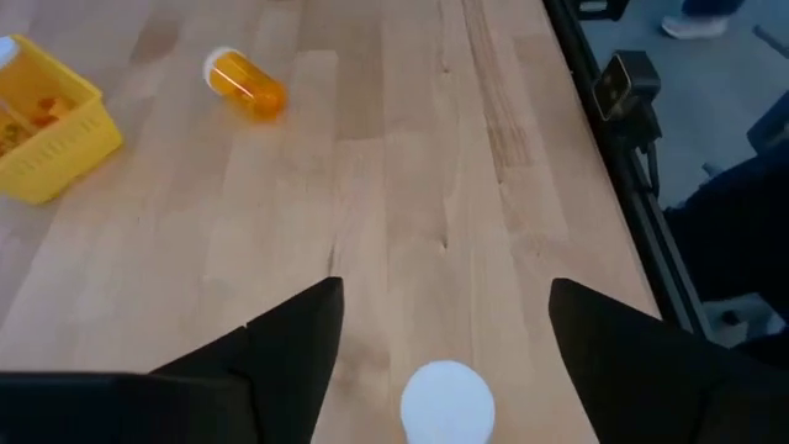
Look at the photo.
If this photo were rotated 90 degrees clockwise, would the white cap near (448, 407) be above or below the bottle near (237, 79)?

below

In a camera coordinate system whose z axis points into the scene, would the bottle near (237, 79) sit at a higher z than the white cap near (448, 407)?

yes

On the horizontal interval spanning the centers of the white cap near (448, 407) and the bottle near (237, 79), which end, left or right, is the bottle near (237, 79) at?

left

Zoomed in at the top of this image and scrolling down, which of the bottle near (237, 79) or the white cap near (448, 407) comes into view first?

the bottle

